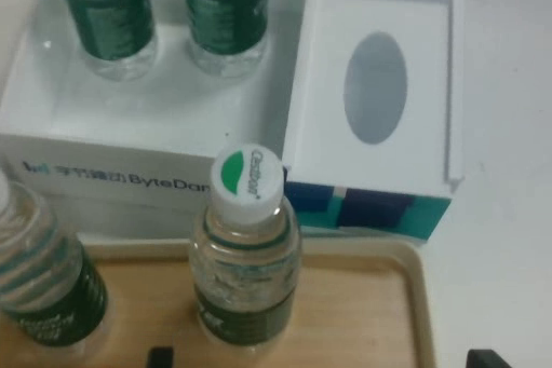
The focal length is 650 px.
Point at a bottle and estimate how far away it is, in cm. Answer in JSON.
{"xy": [245, 246], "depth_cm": 30.5}
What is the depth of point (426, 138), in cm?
41.3
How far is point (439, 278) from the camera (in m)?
0.46
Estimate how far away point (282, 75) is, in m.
0.52
